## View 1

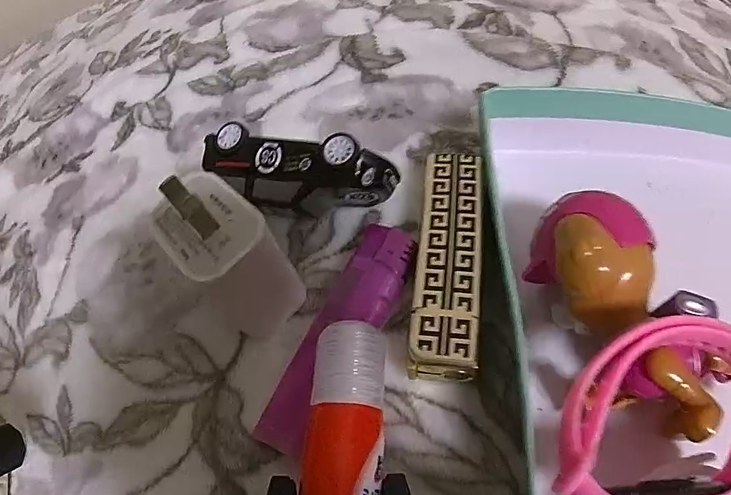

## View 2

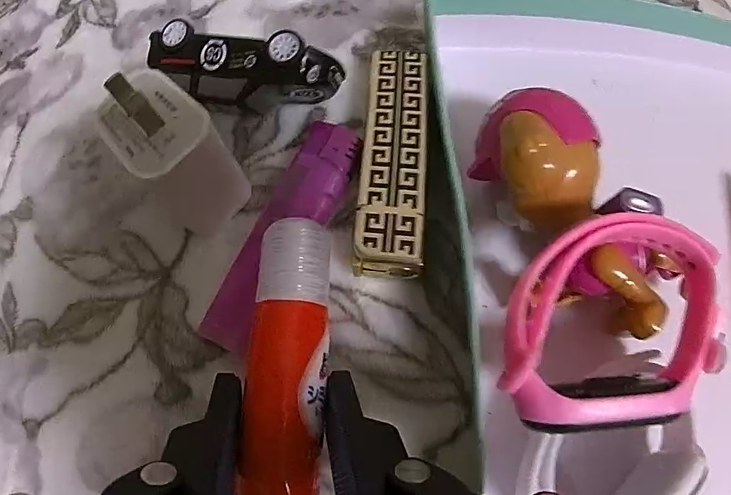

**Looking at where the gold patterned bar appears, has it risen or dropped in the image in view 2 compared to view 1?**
Risen

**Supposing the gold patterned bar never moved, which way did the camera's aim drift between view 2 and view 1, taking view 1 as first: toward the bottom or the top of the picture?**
The bottom

